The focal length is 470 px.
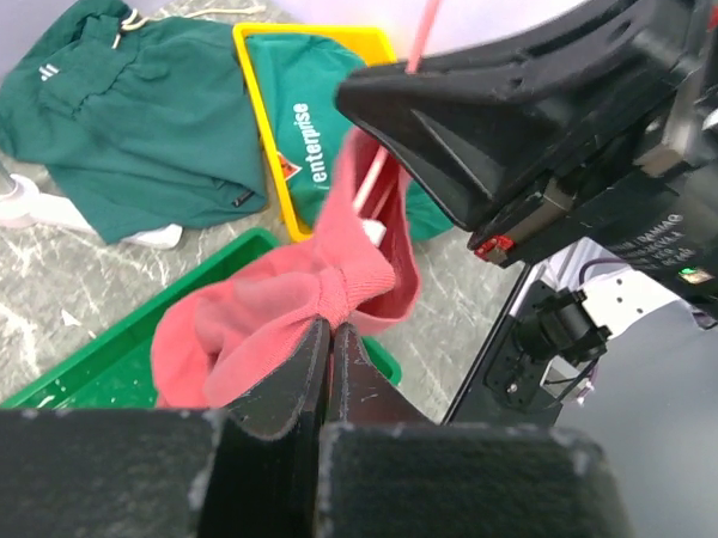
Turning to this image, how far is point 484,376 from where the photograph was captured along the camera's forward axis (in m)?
0.620

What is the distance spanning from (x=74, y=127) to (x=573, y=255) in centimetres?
74.5

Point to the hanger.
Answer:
(425,35)

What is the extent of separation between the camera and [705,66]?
0.379 ft

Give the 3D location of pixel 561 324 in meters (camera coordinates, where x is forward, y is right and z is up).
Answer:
(0.548, 0.238, -0.065)

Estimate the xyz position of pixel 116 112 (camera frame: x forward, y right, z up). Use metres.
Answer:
(0.588, -0.306, 0.197)

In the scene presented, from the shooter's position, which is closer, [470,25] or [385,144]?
[385,144]

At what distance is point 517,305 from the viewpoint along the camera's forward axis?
683 millimetres

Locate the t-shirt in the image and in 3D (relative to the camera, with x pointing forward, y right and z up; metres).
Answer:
(333,286), at (0.162, -0.009, -0.006)

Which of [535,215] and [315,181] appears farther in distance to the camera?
[315,181]

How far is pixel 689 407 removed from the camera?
69.7 cm

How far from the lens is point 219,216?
1.977ft

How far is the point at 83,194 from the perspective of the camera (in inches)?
21.75

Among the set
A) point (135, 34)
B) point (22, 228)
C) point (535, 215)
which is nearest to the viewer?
point (535, 215)

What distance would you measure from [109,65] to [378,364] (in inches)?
20.42

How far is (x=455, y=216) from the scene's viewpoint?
0.194 metres

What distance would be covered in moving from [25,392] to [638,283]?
0.602m

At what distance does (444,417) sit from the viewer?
1.918 ft

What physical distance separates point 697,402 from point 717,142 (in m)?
0.766
